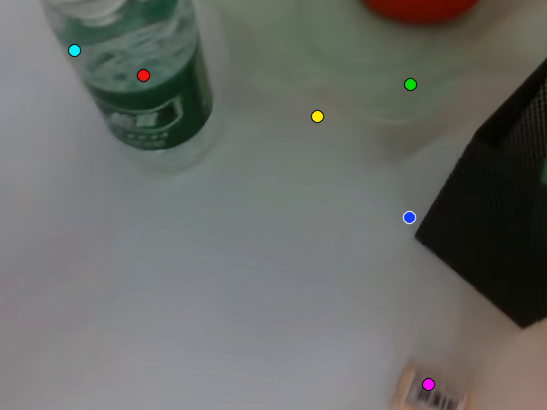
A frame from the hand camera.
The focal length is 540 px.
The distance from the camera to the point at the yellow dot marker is 32 centimetres.
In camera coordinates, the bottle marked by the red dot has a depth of 24 centimetres.
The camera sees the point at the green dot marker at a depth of 33 centimetres.
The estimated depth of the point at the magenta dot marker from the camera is 26 centimetres.
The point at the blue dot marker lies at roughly 30 centimetres from the camera.
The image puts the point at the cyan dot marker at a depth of 23 centimetres.
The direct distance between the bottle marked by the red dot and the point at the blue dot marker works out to 16 centimetres.
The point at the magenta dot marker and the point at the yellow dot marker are 16 centimetres apart.
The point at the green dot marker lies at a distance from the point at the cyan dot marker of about 19 centimetres.
